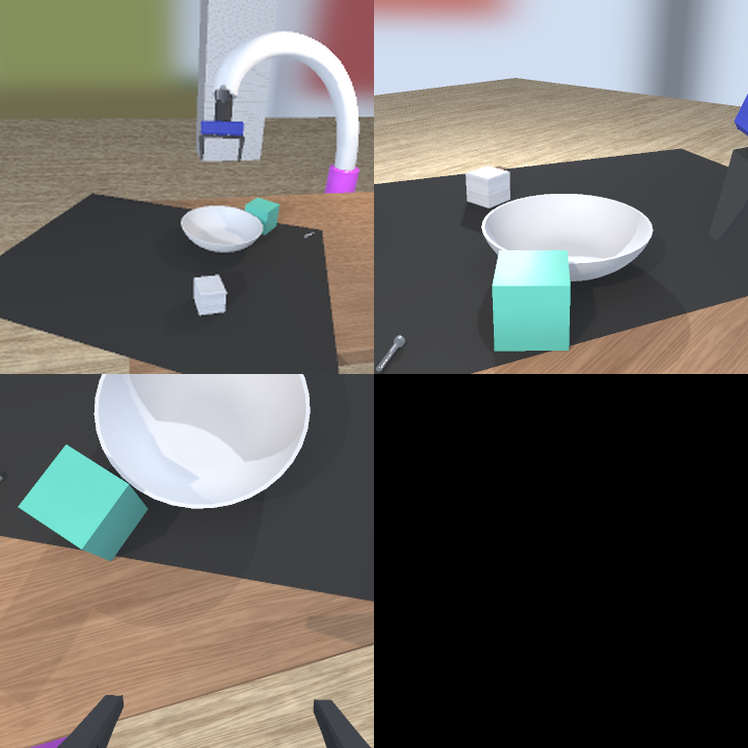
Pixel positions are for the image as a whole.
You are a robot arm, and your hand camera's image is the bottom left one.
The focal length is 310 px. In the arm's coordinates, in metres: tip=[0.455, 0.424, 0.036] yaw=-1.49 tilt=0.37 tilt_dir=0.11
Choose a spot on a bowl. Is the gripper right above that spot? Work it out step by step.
Bowl: at (201, 432)
Where the gripper would land: (221, 661)
Gap right in the image ≈ -0.021 m
Gap up in the image ≈ 0.194 m
Image right, in the arm's axes = (cos(yaw), sin(yaw)) = (cos(-1.49), sin(-1.49)) = (0.081, -0.997)
Image up, in the arm's axes = (-sin(yaw), cos(yaw)) = (0.997, 0.081)
Move = gap right * image right + gap up * image up = -0.021 * (0.081, -0.997) + 0.194 * (0.997, 0.081) = (0.192, 0.037) m
Goal = tip + move = (0.455, 0.424) + (0.192, 0.037) = (0.647, 0.461) m
Distance to move = sqrt(0.192^2 + 0.037^2) = 0.196 m
Lined up (within 0.02 m)? 0.196 >= 0.02, so no
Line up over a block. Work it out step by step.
Block: at (85, 504)
Where the gripper would land: (221, 661)
Gap right in the image ≈ -0.094 m
Gap up in the image ≈ 0.110 m
Image right, in the arm's axes = (cos(yaw), sin(yaw)) = (cos(-1.49), sin(-1.49)) = (0.081, -0.997)
Image up, in the arm's axes = (-sin(yaw), cos(yaw)) = (0.997, 0.081)
Move = gap right * image right + gap up * image up = -0.094 * (0.081, -0.997) + 0.110 * (0.997, 0.081) = (0.102, 0.103) m
Goal = tip + move = (0.455, 0.424) + (0.102, 0.103) = (0.557, 0.527) m
Distance to move = sqrt(0.102^2 + 0.103^2) = 0.145 m
Lined up already (within 0.02 m)? 0.145 >= 0.02, so no
